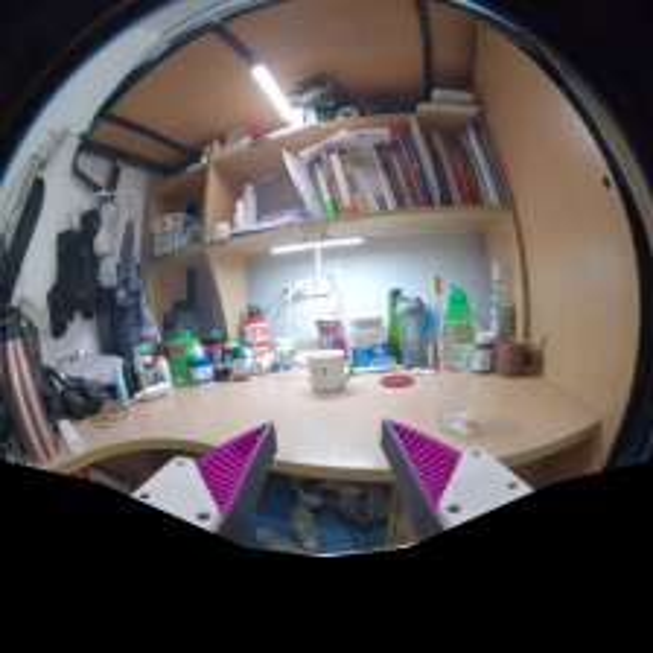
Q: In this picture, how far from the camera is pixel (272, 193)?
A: ~1066 mm
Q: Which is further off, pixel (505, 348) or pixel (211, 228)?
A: pixel (211, 228)
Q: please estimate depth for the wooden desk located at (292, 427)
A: ~443 mm
